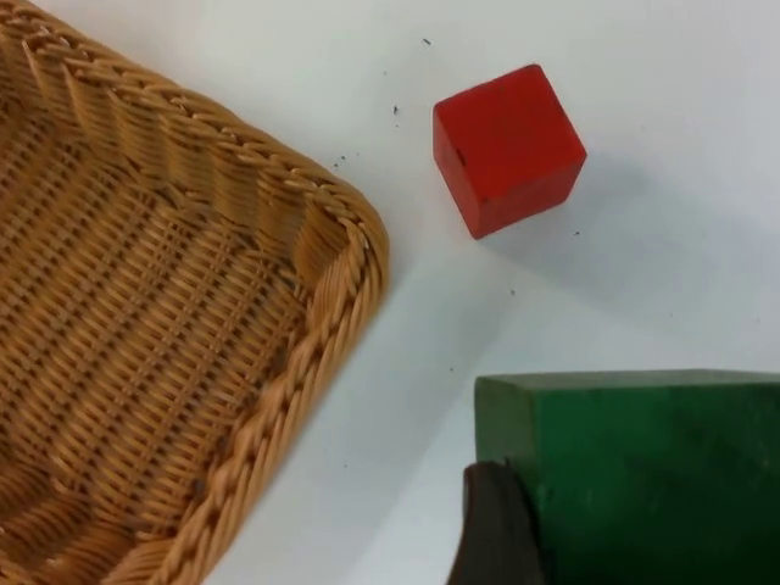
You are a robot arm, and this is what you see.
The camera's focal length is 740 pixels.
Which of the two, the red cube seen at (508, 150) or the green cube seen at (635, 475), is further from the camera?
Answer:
The red cube, I'd say.
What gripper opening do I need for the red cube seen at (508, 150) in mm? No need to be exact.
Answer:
Around 63 millimetres, I'd say.
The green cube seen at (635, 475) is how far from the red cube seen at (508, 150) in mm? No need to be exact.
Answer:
They're about 226 millimetres apart.
